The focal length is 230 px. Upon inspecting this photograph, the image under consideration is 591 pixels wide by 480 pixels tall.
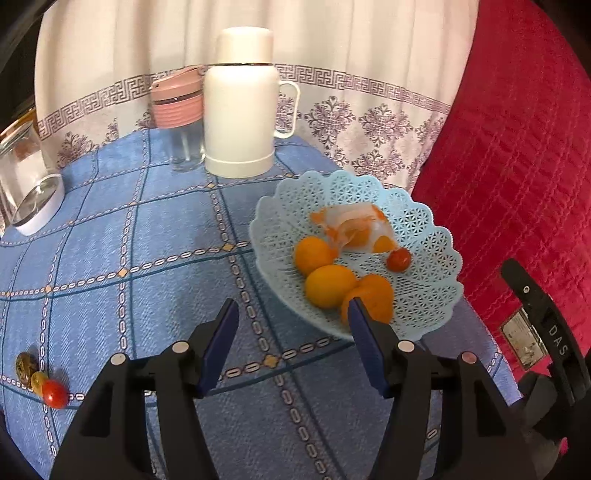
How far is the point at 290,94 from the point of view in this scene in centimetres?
50.3

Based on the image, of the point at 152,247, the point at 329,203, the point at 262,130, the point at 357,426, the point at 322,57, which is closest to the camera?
the point at 357,426

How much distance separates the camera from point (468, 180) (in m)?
0.70

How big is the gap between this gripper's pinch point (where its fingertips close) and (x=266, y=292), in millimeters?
81

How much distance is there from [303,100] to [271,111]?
0.27m

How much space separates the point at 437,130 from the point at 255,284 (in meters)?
1.03

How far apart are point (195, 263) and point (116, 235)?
127 mm

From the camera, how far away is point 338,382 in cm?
15.2

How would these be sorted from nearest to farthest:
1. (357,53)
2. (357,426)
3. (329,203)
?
(357,426)
(329,203)
(357,53)

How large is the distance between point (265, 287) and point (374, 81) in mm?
664

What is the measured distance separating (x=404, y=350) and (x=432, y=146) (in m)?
1.08

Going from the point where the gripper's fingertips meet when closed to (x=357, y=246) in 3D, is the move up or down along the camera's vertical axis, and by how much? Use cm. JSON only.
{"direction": "up", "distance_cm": 3.1}

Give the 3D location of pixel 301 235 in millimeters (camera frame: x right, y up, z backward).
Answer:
(10, 8, -252)

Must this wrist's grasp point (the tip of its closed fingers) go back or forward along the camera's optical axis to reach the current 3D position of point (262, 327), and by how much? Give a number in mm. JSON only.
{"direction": "forward", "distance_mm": 51}

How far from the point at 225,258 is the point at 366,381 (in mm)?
178

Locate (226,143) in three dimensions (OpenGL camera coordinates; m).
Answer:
(-0.102, 0.152, -0.312)

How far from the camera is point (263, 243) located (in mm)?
198

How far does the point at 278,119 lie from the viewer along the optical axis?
553 millimetres

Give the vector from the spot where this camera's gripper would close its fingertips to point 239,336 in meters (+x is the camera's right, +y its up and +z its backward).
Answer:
(-0.044, -0.043, -0.043)

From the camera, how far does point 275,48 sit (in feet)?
1.28

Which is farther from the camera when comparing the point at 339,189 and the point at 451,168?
the point at 451,168

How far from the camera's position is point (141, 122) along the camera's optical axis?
0.34m

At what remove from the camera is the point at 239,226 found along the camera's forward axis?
0.26m

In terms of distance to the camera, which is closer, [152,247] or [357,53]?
[152,247]

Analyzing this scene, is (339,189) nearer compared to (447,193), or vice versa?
(339,189)

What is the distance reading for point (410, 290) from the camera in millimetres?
213

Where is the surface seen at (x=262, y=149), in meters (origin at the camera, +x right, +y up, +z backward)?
(-0.049, 0.150, -0.340)
